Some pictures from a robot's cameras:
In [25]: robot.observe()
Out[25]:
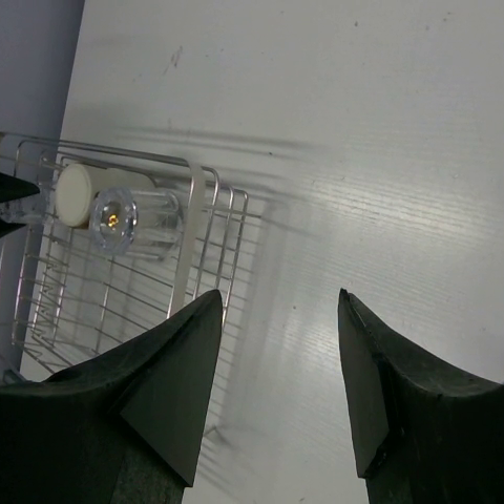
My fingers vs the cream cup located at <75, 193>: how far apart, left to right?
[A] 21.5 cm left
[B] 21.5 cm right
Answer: A
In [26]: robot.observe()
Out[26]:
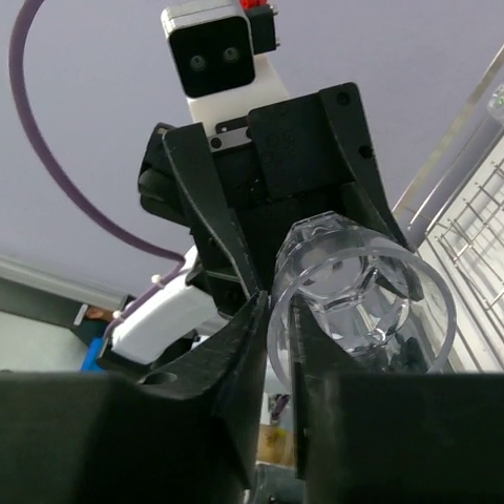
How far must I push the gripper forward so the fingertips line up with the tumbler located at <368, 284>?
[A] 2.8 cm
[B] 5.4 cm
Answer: A
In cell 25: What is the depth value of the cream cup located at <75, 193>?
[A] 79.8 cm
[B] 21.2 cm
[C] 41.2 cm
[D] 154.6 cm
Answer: C
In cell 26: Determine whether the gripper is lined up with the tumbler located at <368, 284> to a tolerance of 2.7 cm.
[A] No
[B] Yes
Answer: A
